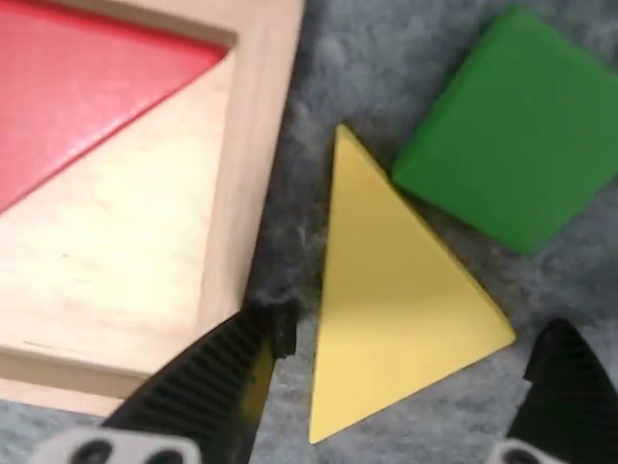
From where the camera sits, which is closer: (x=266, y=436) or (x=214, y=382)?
(x=214, y=382)

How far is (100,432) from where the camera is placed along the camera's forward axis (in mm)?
73

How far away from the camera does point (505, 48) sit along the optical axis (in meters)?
0.073

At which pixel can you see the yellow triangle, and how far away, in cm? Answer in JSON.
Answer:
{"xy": [386, 309], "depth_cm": 10.4}

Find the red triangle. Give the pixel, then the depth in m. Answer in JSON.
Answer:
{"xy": [78, 87], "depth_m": 0.085}

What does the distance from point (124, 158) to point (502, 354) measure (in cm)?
10.9

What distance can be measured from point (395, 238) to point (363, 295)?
0.056 feet

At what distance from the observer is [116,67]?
0.082m

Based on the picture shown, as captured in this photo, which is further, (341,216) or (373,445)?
(373,445)

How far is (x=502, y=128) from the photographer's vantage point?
0.079m

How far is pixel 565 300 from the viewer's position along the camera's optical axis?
11.0 cm

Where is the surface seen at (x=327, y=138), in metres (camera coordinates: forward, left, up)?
(0.092, -0.005, 0.019)

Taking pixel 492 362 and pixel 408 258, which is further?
pixel 492 362

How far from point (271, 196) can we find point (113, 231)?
4.0 cm

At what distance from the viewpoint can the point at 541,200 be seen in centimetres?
8.6

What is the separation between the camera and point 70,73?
0.274ft

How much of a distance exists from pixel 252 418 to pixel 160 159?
5.9cm

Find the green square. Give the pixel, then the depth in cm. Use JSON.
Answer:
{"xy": [512, 145], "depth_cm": 8.1}

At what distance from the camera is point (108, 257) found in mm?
111

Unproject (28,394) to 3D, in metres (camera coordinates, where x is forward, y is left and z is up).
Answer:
(0.131, 0.083, -0.050)
